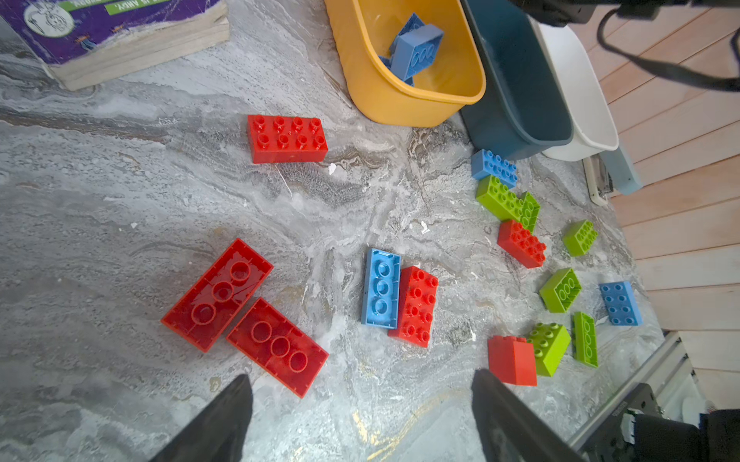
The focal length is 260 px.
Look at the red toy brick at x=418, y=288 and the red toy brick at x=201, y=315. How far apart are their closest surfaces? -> 4.4 inches
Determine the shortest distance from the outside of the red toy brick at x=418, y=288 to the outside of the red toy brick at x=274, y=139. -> 4.9 inches
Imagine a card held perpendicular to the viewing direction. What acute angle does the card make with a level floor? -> 33°
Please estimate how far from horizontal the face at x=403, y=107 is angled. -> 79°
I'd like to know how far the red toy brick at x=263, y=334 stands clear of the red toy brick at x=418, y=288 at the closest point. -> 2.4 inches
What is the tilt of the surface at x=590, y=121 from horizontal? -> 85°
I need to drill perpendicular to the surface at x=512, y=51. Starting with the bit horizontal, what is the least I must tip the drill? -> 7°
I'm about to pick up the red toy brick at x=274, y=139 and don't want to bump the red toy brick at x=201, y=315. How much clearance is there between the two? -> 2.7 inches
